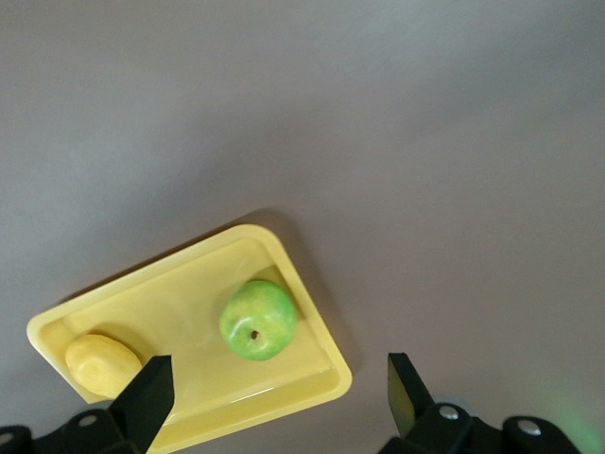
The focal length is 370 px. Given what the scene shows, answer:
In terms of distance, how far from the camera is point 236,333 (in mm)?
375

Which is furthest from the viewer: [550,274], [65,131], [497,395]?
[497,395]

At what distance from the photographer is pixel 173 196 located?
0.39m

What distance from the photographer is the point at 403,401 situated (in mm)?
124

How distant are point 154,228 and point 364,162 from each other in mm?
239

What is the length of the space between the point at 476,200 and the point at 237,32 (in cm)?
29.0

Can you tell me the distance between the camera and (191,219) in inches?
15.76

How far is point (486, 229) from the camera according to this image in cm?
40.0

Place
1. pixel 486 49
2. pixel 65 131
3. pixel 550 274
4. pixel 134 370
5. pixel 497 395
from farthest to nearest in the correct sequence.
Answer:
pixel 497 395 > pixel 134 370 > pixel 550 274 > pixel 65 131 > pixel 486 49

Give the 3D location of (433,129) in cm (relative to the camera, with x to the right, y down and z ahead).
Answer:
(12.7, -9.8, 35.9)

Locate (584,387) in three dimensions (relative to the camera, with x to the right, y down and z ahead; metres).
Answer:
(0.379, 0.215, 0.491)

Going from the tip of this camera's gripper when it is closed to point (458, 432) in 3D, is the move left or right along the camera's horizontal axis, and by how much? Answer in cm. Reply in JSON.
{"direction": "right", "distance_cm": 5.2}

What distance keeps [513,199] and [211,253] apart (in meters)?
0.33

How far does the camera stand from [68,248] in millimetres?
416

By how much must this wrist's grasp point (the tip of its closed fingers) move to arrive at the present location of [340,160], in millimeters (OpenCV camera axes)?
(47, -129, 208)

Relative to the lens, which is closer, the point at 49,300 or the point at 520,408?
the point at 49,300

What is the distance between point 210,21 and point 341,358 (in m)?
0.38

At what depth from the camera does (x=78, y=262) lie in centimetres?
42.3

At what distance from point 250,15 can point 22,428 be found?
33.1cm

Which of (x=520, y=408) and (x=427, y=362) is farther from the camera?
(x=520, y=408)

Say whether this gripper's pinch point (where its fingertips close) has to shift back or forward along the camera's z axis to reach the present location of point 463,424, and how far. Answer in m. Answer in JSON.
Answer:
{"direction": "back", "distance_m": 0.064}

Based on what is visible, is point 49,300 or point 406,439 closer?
point 406,439

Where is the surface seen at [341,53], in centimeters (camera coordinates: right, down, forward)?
(3.4, -16.0, 33.3)

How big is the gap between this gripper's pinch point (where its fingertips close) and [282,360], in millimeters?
333

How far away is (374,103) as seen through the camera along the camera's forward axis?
1.148 feet

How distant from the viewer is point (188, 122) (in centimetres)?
35.9

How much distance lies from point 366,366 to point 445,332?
0.11m
